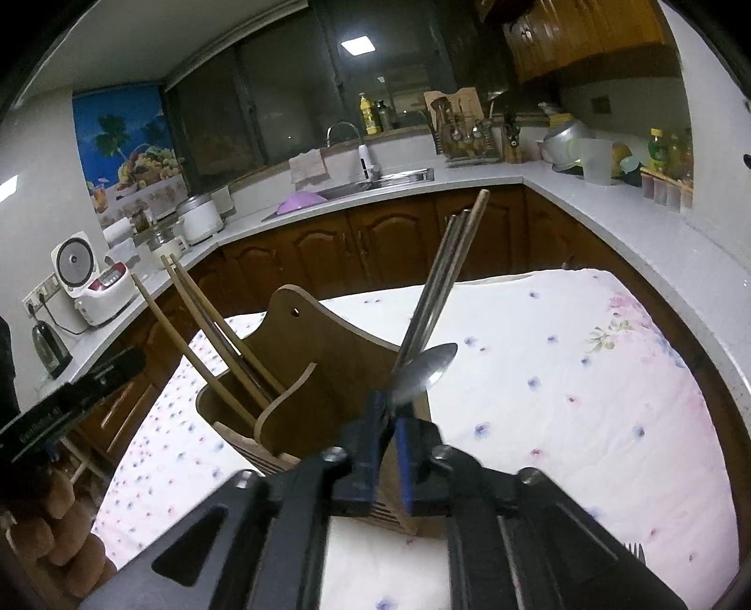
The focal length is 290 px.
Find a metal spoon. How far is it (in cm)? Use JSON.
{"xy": [418, 376], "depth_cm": 10.1}
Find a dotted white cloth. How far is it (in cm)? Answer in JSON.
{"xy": [564, 380], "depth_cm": 25.9}
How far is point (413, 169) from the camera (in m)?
1.407
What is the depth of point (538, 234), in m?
0.893
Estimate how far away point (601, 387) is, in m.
0.234
